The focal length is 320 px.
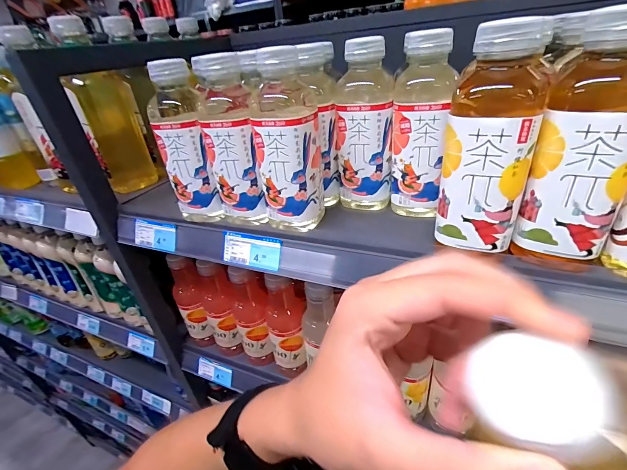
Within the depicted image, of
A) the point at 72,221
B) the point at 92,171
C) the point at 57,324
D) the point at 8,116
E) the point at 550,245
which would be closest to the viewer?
the point at 550,245

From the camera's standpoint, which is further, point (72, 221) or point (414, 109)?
point (72, 221)

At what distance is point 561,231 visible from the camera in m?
0.249

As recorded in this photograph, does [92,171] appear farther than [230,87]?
Yes

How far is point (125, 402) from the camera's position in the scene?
3.559 ft

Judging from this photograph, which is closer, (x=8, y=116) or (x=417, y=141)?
(x=417, y=141)

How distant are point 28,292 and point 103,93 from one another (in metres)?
0.665

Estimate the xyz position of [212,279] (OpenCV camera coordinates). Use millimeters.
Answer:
(-172, 75, 534)

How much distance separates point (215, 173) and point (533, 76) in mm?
316

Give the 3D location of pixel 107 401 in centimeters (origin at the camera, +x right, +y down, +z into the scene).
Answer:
(-78.1, 63.3, 119.6)

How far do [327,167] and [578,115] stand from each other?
9.47 inches

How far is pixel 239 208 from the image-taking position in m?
0.385

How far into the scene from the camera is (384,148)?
0.356 metres

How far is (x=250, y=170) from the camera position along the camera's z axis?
35.9cm

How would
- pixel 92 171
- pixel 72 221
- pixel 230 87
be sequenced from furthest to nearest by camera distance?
1. pixel 72 221
2. pixel 92 171
3. pixel 230 87

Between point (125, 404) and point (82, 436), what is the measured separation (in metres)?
1.081

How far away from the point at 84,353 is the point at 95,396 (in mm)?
295

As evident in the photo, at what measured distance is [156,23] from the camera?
59.3 cm

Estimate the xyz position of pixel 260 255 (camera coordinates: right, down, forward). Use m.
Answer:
(-0.063, 0.025, 0.376)

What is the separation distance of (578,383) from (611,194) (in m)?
0.192

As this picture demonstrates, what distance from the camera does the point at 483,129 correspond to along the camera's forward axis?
230mm

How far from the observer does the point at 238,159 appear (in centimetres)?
35.2

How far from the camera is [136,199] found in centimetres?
51.7
